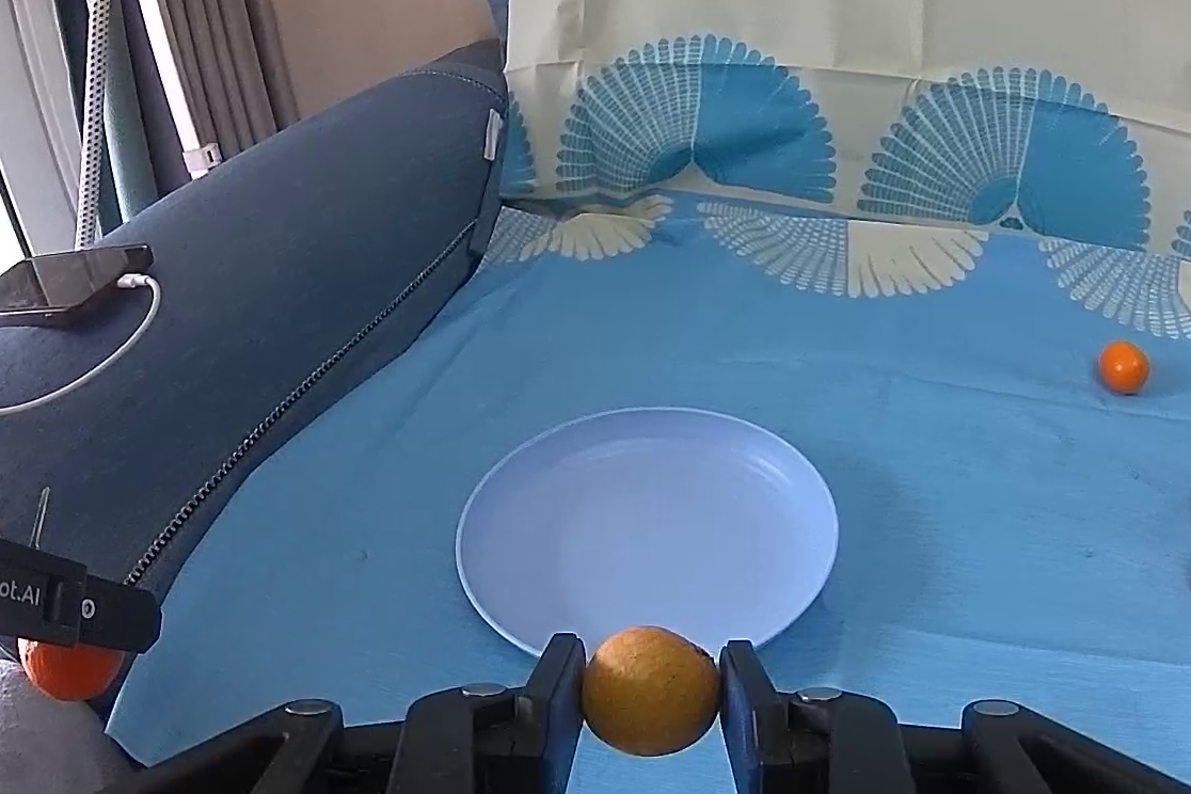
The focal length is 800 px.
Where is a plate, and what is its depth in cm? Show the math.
Pixel: (695, 522)
Endpoints: (457, 531), (838, 531)
Size in the image = 838 - 457 = 381 px
Physical size ≈ 19.5 cm
Depth = focal length · physical size / size in the image = 800 · 19.5 / 381 = 40.9 cm
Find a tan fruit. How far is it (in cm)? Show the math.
Pixel: (648, 691)
Endpoints: (622, 750), (678, 636)
Size in the image = √((678 - 622)² + (750 - 636)²) = 127 px
Physical size ≈ 2.1 cm
Depth = focal length · physical size / size in the image = 800 · 2.1 / 127 = 13.2 cm
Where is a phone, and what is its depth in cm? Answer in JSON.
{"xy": [43, 291], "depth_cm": 37.4}
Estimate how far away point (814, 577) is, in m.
0.378
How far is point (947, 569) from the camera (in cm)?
39.5
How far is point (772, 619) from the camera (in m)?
0.367
